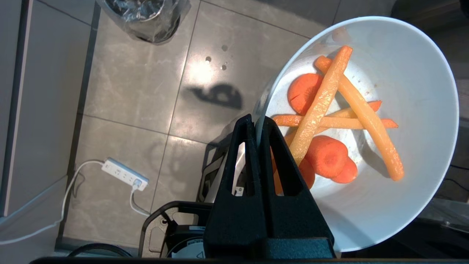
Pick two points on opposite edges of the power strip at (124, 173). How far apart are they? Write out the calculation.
Physical size ≈ 20.7 cm
Edge pixels: (104, 162), (146, 185)
Size in pixels = √((146 − 104)² + (185 − 162)²) = 48 px
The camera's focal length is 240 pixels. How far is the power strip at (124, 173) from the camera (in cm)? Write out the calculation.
Depth = focal length × physical size / size in pixels = 240 × 20.7 / 48 = 103.5 cm
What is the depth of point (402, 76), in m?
0.14
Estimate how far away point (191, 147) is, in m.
1.11
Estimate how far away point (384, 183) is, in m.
0.16
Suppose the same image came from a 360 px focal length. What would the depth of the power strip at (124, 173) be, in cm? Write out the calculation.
Depth = focal length × physical size / size in pixels = 360 × 20.7 / 48 = 155.2 cm
